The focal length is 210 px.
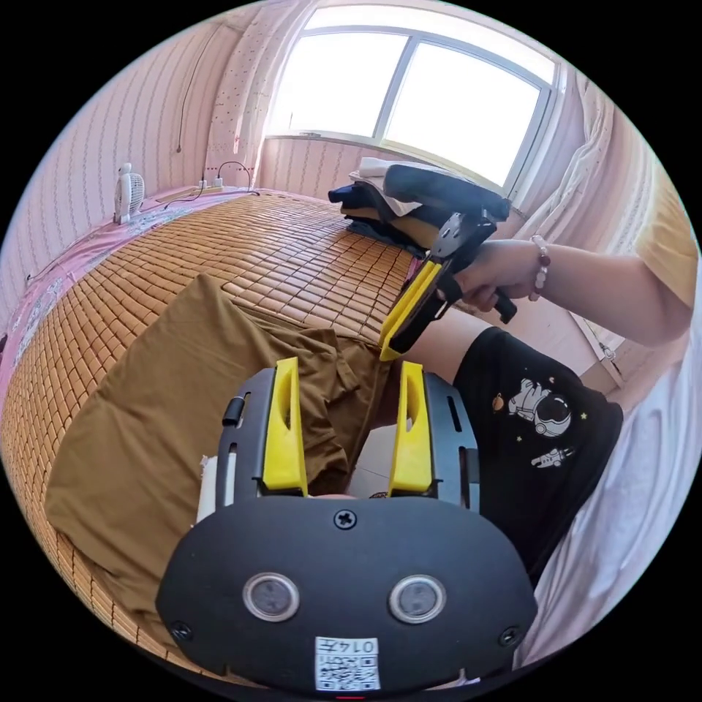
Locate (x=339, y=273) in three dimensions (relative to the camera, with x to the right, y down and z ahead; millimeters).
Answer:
(-29, -164, 382)

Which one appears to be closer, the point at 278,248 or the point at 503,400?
the point at 503,400

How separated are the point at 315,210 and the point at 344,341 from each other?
67.9 cm

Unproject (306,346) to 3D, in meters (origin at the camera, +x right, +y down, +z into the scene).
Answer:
(-0.054, -0.013, 0.227)

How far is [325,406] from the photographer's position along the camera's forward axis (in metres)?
0.198

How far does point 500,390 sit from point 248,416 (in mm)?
222

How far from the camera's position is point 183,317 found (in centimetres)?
20.8

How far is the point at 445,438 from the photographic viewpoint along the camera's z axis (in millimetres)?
73

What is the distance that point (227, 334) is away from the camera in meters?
0.209

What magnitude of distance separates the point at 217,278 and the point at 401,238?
0.489 meters

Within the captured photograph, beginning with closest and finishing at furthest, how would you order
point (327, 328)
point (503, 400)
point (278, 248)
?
point (503, 400) → point (327, 328) → point (278, 248)

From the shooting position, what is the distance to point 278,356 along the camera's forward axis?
214mm

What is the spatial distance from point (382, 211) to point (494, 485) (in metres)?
0.593

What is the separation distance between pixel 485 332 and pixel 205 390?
325mm

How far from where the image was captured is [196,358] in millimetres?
188

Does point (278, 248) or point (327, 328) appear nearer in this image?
point (327, 328)

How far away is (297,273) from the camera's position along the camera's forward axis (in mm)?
352

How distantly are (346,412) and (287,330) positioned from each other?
11.6cm

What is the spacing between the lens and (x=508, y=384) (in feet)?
0.588

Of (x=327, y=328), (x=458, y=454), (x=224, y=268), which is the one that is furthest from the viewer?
(x=224, y=268)

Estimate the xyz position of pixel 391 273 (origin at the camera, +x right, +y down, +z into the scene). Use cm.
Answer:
(8.2, -18.6, 43.0)

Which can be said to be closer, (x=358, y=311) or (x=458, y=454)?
(x=458, y=454)

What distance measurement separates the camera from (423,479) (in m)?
0.060
